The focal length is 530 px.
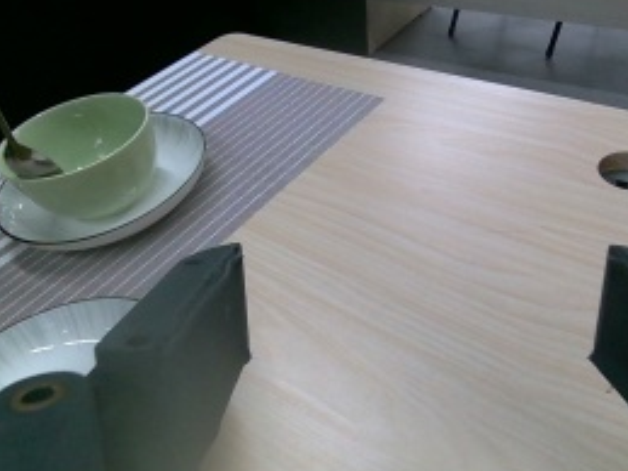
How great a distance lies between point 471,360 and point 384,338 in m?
0.056

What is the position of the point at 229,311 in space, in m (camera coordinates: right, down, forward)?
(-0.014, 0.013, 0.093)

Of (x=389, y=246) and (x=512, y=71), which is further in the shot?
(x=512, y=71)

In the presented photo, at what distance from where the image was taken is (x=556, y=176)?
40.2 cm

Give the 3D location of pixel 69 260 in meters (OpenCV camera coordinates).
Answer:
(-0.195, 0.021, 0.448)

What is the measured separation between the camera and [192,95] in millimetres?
617

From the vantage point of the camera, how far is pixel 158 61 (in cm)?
162.7

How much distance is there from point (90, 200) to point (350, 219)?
0.663ft

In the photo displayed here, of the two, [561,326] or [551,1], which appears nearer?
[561,326]

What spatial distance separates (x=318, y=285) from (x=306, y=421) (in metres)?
0.101

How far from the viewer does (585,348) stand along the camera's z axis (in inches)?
11.53

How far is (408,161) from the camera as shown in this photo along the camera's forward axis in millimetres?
454

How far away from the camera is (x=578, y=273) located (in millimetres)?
331

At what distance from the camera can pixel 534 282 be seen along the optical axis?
1.093ft

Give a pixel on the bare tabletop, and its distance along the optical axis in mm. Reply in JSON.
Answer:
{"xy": [444, 273], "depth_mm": 355}

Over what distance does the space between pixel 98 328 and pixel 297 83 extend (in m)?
0.355

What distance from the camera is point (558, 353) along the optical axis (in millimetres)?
294

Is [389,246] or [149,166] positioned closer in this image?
[389,246]
